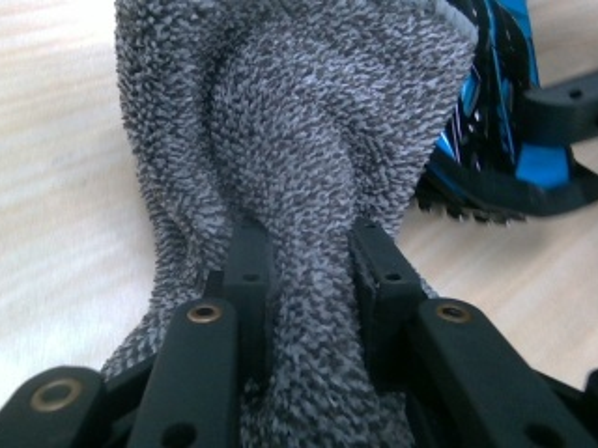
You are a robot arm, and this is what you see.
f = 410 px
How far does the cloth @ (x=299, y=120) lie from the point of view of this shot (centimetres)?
8.7 centimetres

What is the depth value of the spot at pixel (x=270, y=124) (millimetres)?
86 millimetres

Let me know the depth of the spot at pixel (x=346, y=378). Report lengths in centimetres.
6.9 centimetres

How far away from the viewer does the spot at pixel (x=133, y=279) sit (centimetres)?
11.2 centimetres

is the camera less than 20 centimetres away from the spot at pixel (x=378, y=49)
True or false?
true

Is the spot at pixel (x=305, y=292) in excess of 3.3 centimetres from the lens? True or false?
true

